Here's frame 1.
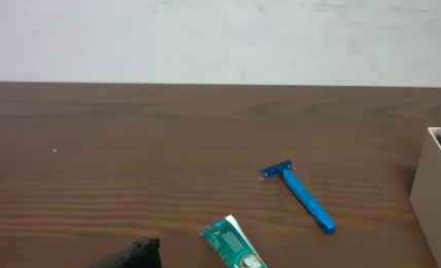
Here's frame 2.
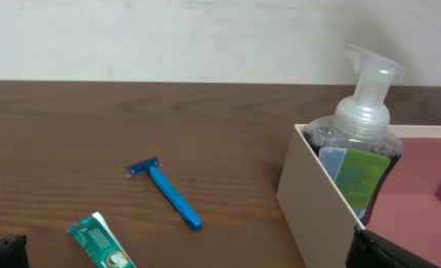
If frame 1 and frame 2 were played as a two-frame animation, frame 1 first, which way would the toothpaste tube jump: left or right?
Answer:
Left
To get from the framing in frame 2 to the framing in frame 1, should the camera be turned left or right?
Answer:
Left
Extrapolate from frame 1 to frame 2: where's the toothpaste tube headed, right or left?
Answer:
Left
